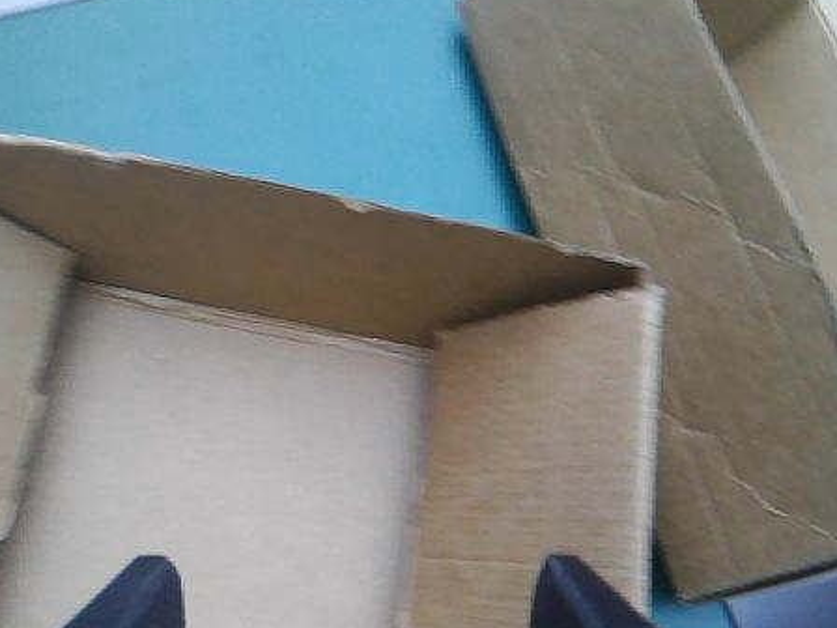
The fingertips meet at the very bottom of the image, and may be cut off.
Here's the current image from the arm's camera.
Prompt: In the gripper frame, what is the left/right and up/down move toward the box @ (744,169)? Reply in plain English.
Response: Go 13.9 cm to the right and 2.7 cm up.

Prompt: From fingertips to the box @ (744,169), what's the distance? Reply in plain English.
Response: 26.7 cm in a straight line.

